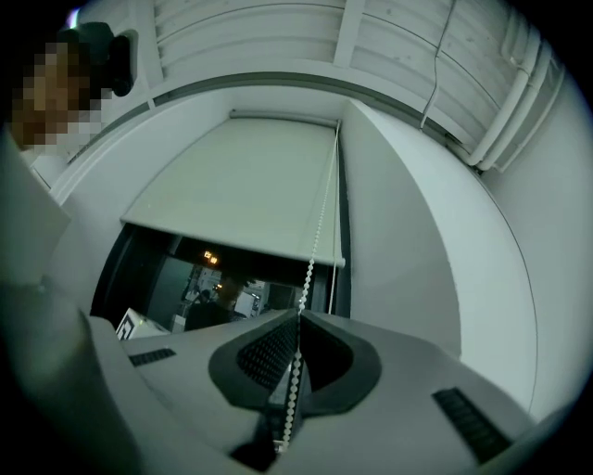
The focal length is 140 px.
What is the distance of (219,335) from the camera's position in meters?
0.06

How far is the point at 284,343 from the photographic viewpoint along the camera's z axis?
0.275 ft

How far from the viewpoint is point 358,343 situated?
0.05 metres

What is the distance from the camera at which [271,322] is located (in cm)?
8.2

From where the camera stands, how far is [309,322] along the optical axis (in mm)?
88

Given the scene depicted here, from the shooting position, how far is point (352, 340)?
0.06 metres

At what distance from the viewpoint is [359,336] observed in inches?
2.35

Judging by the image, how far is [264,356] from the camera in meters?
0.07
